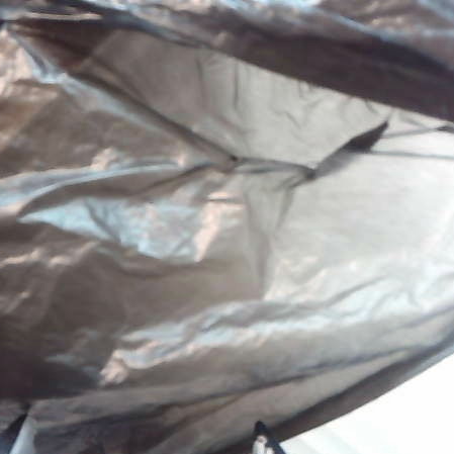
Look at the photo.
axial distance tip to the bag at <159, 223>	1.0 centimetres
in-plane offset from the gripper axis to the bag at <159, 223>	right: 0.4 centimetres; up: 4.1 centimetres
